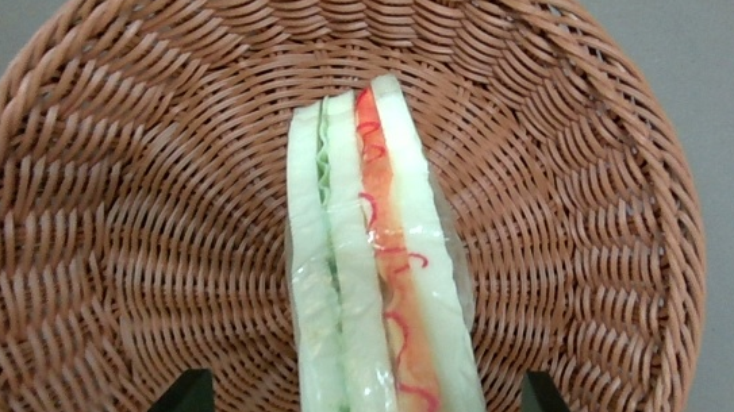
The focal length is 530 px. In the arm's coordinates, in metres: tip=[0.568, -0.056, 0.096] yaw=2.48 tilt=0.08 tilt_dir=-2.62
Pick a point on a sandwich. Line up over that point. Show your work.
Sandwich: pixel (379, 314)
Going straight down, the gripper lands at: (371, 380)
Error right in the picture ≈ 0.003 m
Error up in the picture ≈ 0.026 m
Picture right, in the arm's axes = (cos(yaw), sin(yaw)) = (cos(2.48), sin(2.48)) = (-0.789, 0.614)
Picture up, in the arm's axes = (-sin(yaw), cos(yaw)) = (-0.614, -0.789)
Move = error right × picture right + error up × picture up = 0.003 × (-0.789, 0.614) + 0.026 × (-0.614, -0.789) = (-0.018, -0.019) m
New position = tip + move = (0.568, -0.056) + (-0.018, -0.019) = (0.550, -0.075) m
Distance to move = √((-0.018)² + (-0.019)²) = 0.026 m
Lined up to begin with (within 0.02 m)? 0.026 ≥ 0.02, so no
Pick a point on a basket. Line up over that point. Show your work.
Basket: pixel (125, 151)
Going straight down, the gripper lands at: (371, 380)
Error right in the picture ≈ -0.112 m
Error up in the picture ≈ 0.074 m
Picture right, in the arm's axes = (cos(yaw), sin(yaw)) = (cos(2.48), sin(2.48)) = (-0.789, 0.614)
Picture up, in the arm's axes = (-sin(yaw), cos(yaw)) = (-0.614, -0.789)
Move = error right × picture right + error up × picture up = -0.112 × (-0.789, 0.614) + 0.074 × (-0.614, -0.789) = (0.043, -0.127) m
New position = tip + move = (0.568, -0.056) + (0.043, -0.127) = (0.611, -0.183) m
Distance to move = √(0.043² + (-0.127)²) = 0.134 m
Lined up to begin with (within 0.02 m)? 0.134 ≥ 0.02, so no
